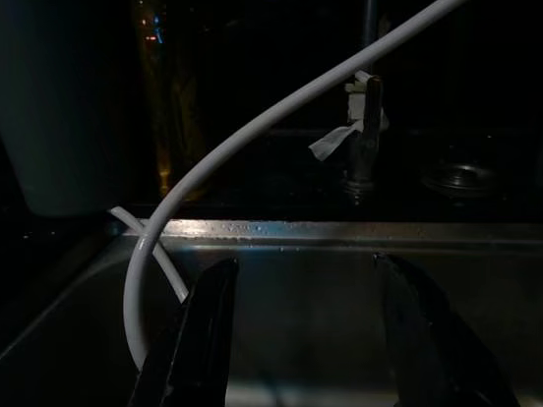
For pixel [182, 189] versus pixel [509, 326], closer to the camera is pixel [182, 189].
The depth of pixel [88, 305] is 33.4 centimeters.
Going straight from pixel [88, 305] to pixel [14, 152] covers 15.6 centimeters.
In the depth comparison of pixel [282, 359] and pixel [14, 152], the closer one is pixel [14, 152].
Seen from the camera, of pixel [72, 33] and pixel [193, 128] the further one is pixel [193, 128].
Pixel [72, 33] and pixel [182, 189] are 17.7 centimeters apart.
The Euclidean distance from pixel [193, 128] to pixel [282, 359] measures 25.9 centimeters.
